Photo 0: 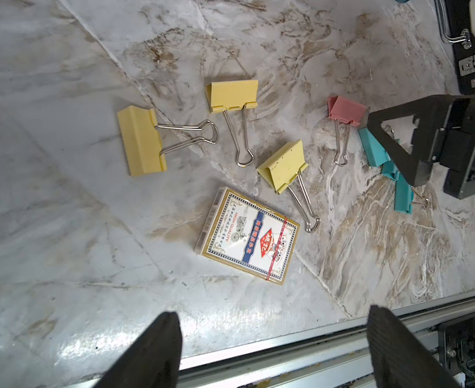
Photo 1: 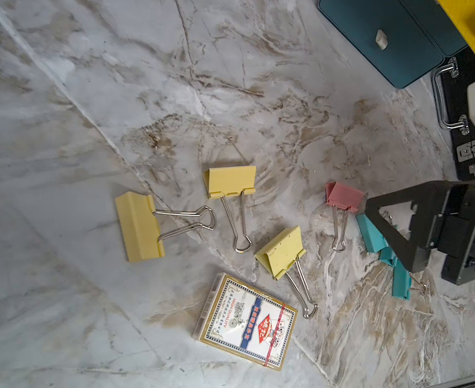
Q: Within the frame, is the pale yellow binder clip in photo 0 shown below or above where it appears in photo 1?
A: Above.
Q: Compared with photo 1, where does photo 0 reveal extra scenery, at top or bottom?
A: Bottom.
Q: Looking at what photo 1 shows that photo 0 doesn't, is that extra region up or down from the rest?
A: Up.
